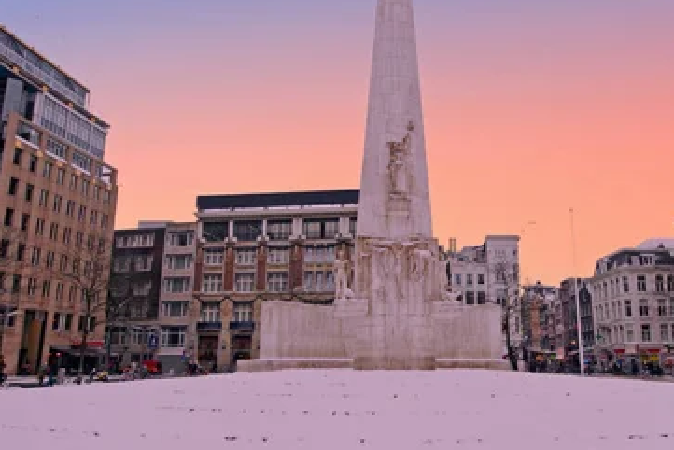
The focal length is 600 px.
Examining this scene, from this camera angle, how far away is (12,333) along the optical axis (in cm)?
5502

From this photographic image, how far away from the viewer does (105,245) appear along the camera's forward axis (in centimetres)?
6738

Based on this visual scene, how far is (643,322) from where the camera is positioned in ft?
215

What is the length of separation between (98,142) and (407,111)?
59.2 meters

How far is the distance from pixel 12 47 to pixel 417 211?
5905 centimetres

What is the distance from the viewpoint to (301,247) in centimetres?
7237

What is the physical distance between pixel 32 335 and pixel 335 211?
112 feet

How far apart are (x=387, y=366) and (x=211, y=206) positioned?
62333 millimetres

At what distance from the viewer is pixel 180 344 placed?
7289 cm

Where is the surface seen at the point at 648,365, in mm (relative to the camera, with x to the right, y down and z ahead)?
(30640, 13760, 55667)

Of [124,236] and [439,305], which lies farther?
[124,236]

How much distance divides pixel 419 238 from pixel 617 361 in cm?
5597

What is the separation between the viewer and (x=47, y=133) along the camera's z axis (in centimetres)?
6330

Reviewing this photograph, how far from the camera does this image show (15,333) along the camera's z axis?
55.4 meters

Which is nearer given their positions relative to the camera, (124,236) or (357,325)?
(357,325)

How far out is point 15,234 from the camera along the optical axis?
57428mm

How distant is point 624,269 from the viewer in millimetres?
67562

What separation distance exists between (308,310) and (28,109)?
175 feet

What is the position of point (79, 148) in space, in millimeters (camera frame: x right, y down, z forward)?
(-27868, -8268, 68790)

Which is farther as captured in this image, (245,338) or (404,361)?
(245,338)

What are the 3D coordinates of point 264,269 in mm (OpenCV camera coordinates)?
(-8500, 5438, 72656)

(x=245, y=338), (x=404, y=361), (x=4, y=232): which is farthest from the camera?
(x=245, y=338)

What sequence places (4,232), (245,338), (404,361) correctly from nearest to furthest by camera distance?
(404,361), (4,232), (245,338)
